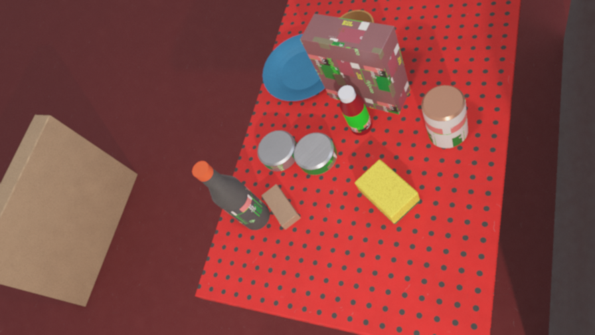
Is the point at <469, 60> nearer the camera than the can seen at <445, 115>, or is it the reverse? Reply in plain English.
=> That's the can seen at <445, 115>.
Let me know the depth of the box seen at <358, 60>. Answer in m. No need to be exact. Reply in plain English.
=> Around 0.88 meters.
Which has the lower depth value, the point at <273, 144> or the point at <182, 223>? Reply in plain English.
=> The point at <273, 144> is the nearer one.
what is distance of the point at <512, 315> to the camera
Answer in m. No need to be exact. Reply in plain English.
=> Its depth is about 1.62 meters.
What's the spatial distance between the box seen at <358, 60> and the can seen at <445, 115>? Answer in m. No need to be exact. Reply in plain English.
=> About 0.18 meters apart.
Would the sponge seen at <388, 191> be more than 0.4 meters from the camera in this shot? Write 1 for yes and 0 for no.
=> 1
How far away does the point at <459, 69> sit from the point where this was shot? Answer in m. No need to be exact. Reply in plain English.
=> Maybe 0.99 meters.
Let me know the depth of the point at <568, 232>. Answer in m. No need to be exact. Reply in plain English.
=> It's roughly 1.26 meters from the lens.
